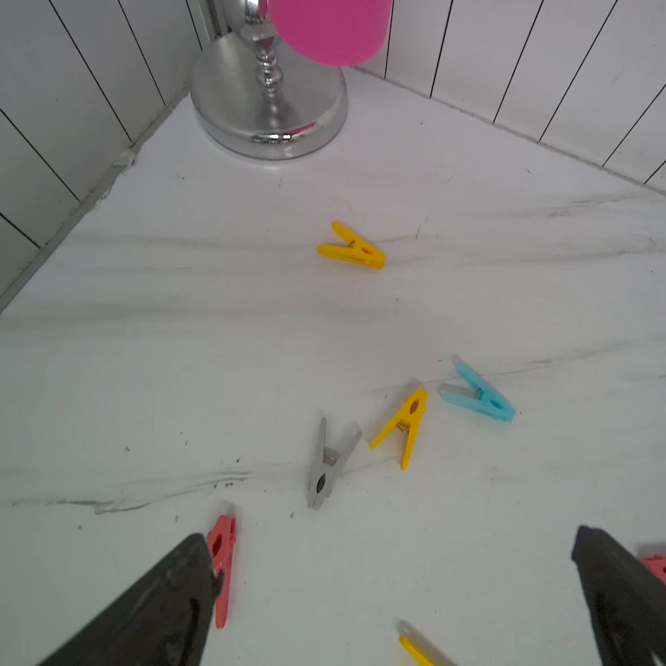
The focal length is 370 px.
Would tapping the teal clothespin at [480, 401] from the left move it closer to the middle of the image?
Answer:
no
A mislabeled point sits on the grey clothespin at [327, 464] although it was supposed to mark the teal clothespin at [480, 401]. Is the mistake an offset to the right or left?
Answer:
left
